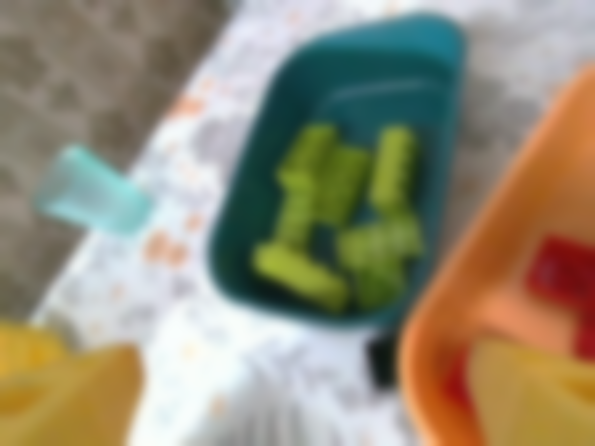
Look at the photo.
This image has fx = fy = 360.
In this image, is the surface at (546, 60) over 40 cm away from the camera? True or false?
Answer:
false
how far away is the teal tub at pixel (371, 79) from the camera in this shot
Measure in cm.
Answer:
34 cm
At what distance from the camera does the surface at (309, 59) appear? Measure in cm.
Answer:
33 cm
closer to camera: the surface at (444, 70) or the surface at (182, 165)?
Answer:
the surface at (444, 70)
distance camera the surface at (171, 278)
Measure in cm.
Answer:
38 cm
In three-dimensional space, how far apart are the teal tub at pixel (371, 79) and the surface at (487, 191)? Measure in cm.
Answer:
15 cm
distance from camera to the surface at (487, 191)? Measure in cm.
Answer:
26 cm
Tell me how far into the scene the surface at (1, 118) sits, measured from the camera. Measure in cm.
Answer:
44 cm
